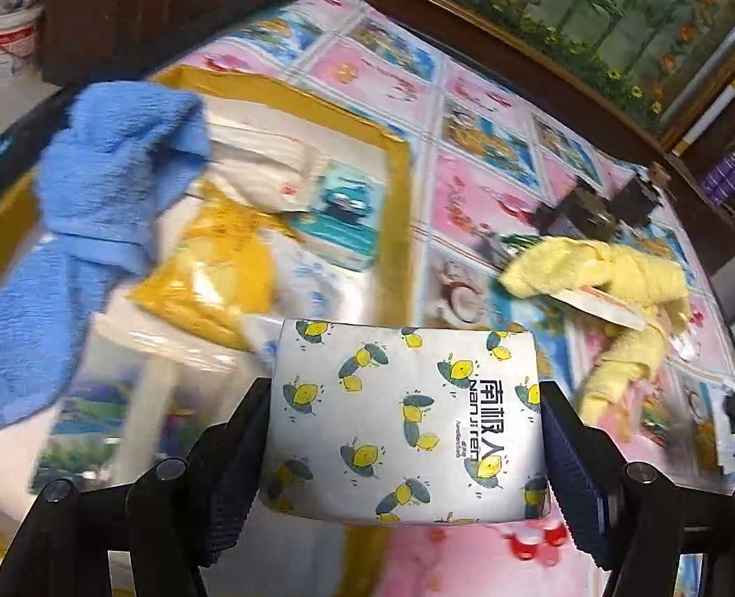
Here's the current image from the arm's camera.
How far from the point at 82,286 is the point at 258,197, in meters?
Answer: Approximately 0.107 meters.
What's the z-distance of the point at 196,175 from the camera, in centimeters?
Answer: Close to 22.4 centimeters.
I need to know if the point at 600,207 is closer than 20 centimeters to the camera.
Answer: Nope
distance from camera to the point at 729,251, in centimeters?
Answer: Its depth is about 130.0 centimeters.
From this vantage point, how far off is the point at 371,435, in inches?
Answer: Roughly 3.9 inches.
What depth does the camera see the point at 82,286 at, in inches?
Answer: Somewhere near 6.3 inches.
